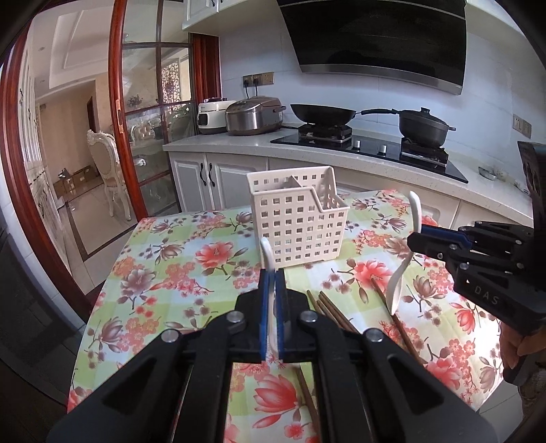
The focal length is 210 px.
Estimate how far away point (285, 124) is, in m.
1.270
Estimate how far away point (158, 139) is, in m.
1.245
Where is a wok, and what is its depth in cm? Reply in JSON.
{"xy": [324, 114], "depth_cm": 77.2}
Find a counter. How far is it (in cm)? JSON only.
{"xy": [239, 143], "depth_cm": 88.3}
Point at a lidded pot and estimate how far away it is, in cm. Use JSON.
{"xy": [423, 128], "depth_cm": 58.8}
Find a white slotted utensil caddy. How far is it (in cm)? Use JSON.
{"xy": [297, 225], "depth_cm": 30.8}
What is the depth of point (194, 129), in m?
1.513
